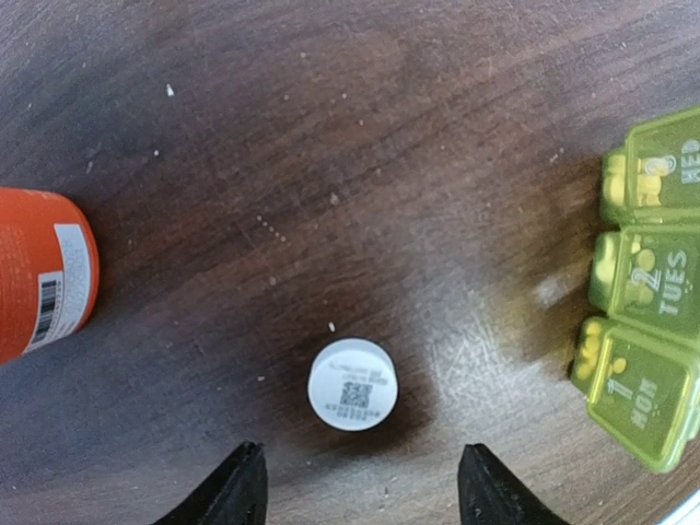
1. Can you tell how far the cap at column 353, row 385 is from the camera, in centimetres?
It's roughly 10.1 cm from the lens.
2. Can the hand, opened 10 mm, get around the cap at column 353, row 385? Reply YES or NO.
NO
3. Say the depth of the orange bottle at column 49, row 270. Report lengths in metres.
Close to 0.078 m.
